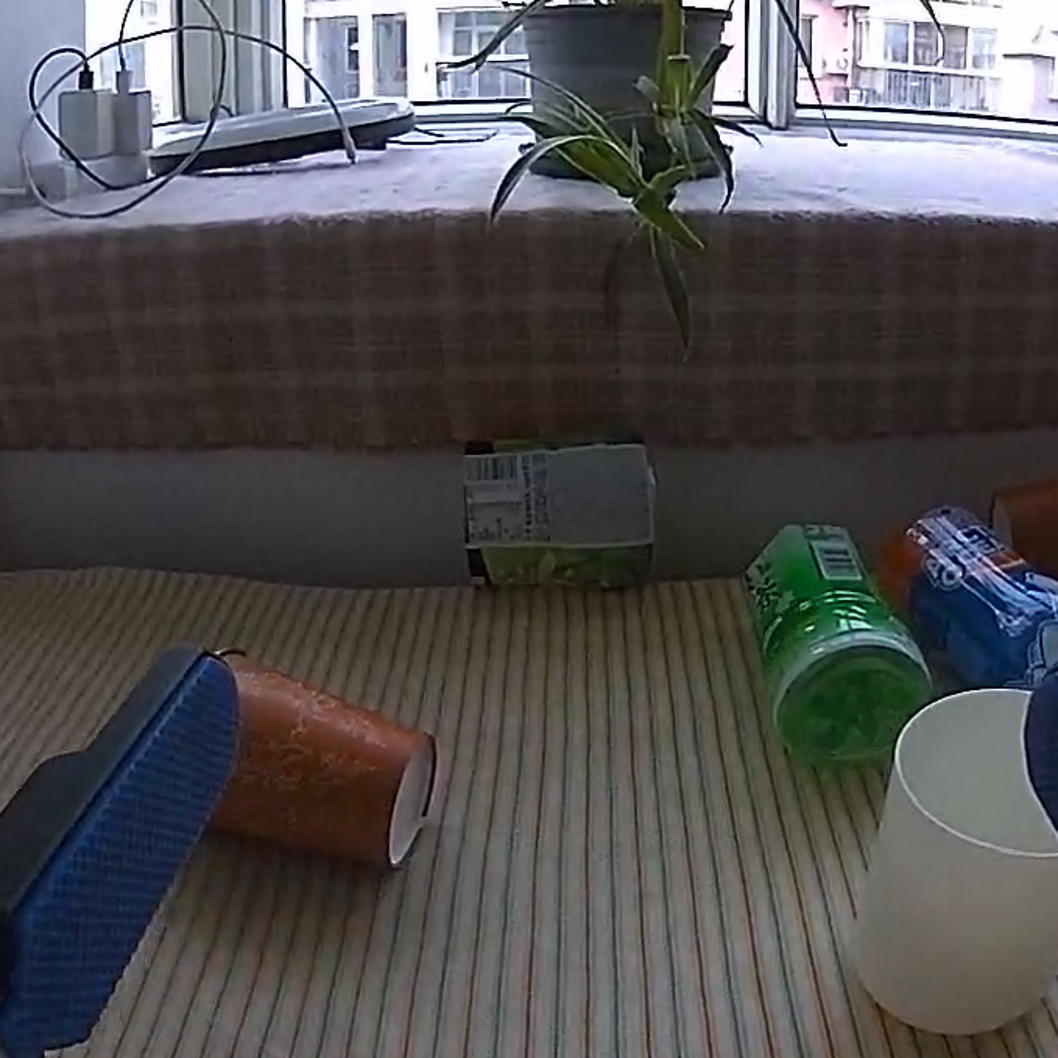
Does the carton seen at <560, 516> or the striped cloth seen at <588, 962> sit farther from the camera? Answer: The carton, I'd say.
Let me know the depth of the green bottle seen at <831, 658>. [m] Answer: About 0.356 meters from the camera.
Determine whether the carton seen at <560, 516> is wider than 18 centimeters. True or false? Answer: False.
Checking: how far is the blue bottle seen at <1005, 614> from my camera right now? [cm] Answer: Close to 38.4 centimeters.
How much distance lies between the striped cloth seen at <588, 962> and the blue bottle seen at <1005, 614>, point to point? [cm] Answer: Just about 22.5 centimeters.
